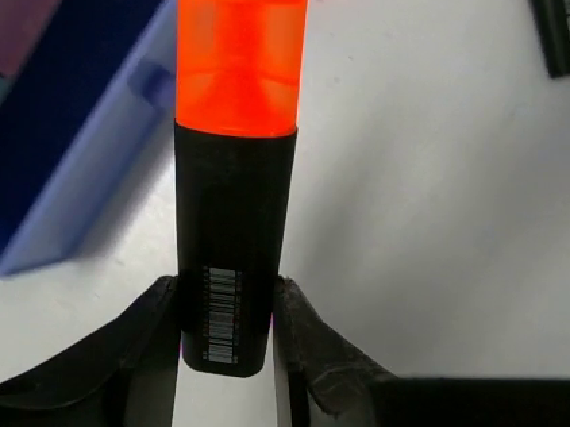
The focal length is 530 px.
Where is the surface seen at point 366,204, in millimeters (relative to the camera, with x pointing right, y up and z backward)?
(45, 5, -302)

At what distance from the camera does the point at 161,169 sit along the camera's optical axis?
0.302 meters

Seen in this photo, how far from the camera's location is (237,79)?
10.7 centimetres

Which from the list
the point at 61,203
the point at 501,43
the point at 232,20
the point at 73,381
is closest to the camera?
the point at 73,381

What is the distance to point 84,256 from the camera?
0.994 feet

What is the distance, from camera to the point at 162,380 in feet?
0.357

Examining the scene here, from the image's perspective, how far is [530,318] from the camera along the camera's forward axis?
30.2cm

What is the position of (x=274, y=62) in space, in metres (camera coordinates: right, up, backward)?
(-0.002, 0.030, -0.107)

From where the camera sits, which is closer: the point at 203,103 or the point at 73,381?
the point at 73,381

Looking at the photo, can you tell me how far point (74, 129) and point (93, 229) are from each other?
0.059 meters

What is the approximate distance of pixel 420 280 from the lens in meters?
0.302

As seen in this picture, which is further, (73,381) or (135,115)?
(135,115)

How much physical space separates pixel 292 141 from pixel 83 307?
0.232 metres

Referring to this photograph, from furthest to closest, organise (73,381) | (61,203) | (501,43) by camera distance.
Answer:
(501,43) → (61,203) → (73,381)

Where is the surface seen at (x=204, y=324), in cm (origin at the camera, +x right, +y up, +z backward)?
(-2.1, -2.9, -13.6)

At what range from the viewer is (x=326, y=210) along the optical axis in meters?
0.302

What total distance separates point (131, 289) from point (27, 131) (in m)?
0.111

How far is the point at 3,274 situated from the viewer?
0.239m

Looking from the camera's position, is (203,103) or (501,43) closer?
(203,103)

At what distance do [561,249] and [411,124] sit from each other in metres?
0.107

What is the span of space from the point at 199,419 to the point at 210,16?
0.256 metres

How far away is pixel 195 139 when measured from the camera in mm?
113

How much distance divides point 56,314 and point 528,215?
27.6cm
